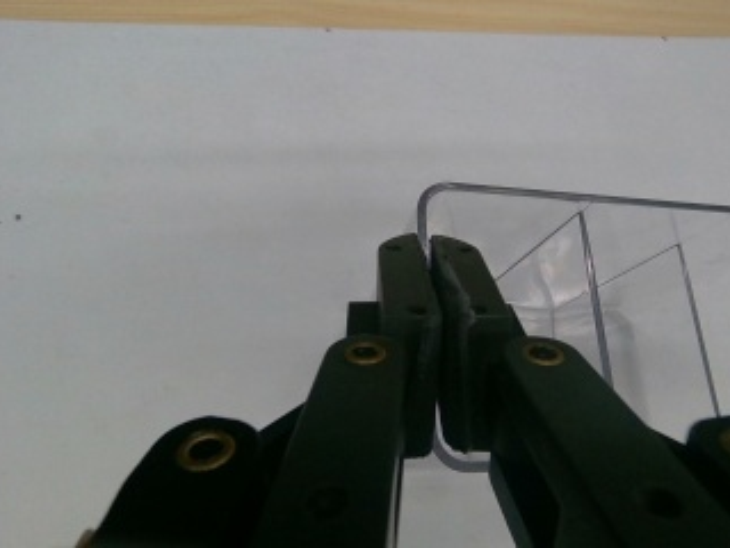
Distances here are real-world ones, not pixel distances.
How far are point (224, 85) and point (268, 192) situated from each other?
0.061 meters

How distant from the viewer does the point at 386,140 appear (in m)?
0.242

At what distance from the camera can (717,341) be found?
227mm

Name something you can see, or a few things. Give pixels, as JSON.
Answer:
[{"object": "clear plastic organizer", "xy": [706, 318]}]

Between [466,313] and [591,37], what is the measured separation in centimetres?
26.4

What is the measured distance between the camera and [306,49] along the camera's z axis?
0.253 metres

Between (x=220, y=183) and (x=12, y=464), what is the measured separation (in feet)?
0.438

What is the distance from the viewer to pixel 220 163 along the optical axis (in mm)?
230

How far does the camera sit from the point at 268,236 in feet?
0.727

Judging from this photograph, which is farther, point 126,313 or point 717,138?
point 717,138

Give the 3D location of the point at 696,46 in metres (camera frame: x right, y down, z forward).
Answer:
(0.198, -0.135, 0.282)

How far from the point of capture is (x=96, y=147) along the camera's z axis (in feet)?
0.742

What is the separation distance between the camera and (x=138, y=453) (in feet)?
0.627

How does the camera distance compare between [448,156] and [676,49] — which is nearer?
[448,156]

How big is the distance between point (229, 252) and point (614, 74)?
0.753ft

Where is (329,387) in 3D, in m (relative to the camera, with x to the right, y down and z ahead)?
(-0.005, 0.016, 0.069)

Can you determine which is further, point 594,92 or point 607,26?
point 607,26

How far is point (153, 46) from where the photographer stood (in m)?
0.245
